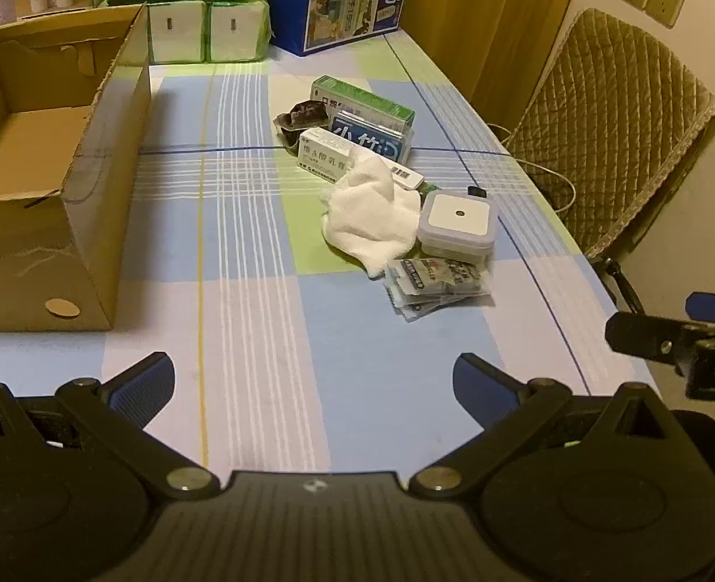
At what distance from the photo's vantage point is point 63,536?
0.133 ft

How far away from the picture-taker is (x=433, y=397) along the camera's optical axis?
295 mm

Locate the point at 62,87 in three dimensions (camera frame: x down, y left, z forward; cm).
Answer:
(-24.4, 35.7, 38.5)

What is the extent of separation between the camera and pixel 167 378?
0.395ft

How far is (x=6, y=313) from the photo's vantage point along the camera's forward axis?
221mm

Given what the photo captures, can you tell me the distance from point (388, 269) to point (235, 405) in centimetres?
16.0

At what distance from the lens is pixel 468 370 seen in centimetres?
12.5

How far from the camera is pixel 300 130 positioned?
0.418m

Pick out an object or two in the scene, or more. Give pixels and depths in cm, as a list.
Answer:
- counter (246,302): 31.3 cm
- crumpled white cloth (372,210): 34.2 cm
- blue-lettered pack (372,138): 40.6 cm
- open brown cardboard box (0,210): 16.0 cm

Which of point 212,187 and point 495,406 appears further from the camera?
point 212,187

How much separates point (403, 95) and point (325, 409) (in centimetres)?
46.6

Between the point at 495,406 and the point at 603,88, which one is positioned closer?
the point at 495,406

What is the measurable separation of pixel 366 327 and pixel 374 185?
0.116 metres

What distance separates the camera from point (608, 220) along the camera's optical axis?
77.8 centimetres

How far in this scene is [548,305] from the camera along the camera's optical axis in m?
0.374

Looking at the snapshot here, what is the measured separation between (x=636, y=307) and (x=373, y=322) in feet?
1.732

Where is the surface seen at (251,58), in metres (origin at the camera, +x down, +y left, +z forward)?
(-0.338, 0.150, 0.541)

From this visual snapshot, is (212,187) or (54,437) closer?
(54,437)
